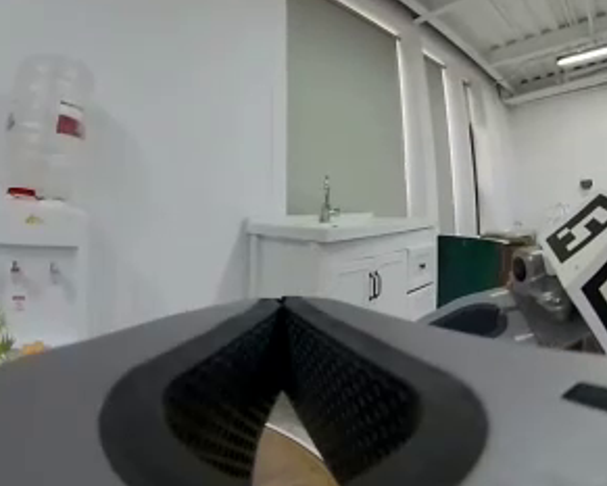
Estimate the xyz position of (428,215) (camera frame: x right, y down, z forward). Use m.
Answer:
(1.140, -0.207, 2.815)

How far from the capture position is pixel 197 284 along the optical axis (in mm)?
1443

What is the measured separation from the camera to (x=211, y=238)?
57.63 inches

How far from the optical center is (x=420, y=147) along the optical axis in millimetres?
2742

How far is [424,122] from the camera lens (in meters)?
2.750

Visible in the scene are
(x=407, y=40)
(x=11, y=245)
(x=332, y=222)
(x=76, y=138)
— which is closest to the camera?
(x=11, y=245)

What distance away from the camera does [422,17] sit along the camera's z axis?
2541 mm

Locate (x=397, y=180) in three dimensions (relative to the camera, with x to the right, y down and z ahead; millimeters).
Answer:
(811, -508, 2625)

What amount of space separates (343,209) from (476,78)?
11.372ft

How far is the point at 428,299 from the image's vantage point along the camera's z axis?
1.845 meters

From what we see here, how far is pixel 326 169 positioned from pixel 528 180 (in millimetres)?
4304

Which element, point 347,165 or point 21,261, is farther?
point 347,165

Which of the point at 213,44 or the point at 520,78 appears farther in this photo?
the point at 520,78

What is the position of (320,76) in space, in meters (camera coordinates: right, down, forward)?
(0.131, -1.130, 1.935)

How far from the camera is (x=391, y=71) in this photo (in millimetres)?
2555

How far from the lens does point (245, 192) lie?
1.558m

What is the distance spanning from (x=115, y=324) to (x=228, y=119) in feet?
3.508

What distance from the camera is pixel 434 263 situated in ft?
6.113

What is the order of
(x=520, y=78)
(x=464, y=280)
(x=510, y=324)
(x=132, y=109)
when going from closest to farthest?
(x=510, y=324) → (x=132, y=109) → (x=464, y=280) → (x=520, y=78)

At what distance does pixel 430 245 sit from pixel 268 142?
1.104 meters

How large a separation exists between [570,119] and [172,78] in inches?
220.92

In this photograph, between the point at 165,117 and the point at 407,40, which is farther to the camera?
the point at 407,40

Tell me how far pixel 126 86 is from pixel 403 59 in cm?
264.8
